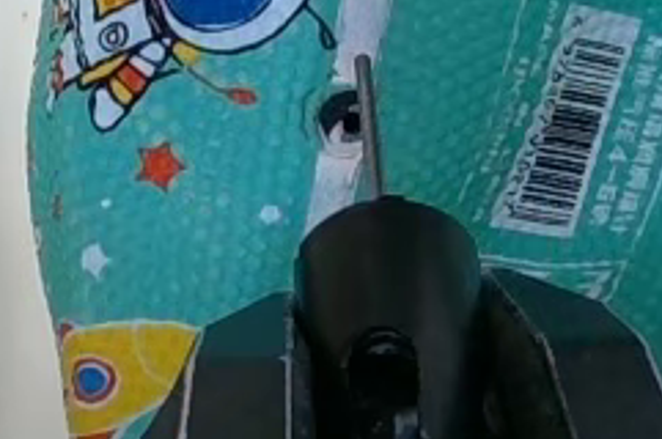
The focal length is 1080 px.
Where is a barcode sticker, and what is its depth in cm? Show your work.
Location: (548, 182)
Edges: (529, 231), (601, 12)
Apparent span = √((601 - 529)² + (231 - 12)²) = 231 px
Real span ≈ 2.6 cm
Depth = focal length · real span / apparent span = 1080 · 2.6 / 231 = 12.2 cm
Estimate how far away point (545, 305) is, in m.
0.09
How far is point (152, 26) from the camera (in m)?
0.12
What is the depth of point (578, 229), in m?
0.12
